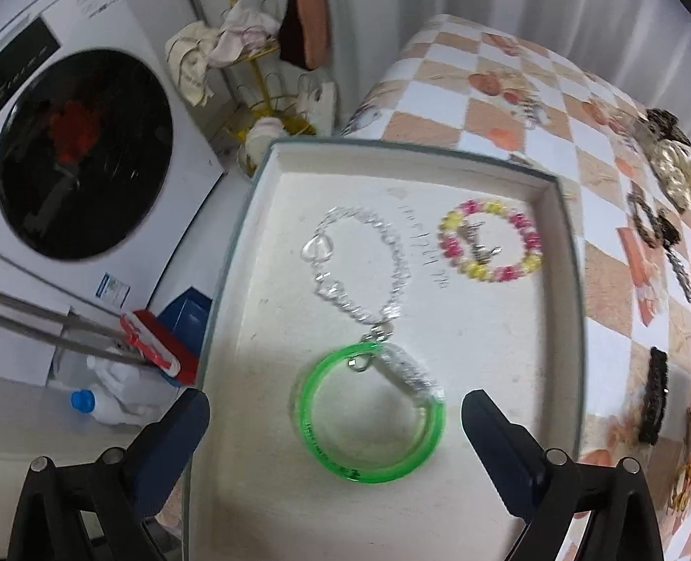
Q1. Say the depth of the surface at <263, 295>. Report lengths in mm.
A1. 191 millimeters

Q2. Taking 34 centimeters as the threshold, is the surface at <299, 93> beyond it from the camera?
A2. Yes

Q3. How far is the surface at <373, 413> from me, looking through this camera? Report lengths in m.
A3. 0.158 meters

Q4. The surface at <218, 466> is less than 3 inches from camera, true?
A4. No

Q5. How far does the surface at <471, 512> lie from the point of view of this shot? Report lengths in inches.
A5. 5.2 inches

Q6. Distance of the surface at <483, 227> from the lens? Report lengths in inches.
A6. 7.7 inches

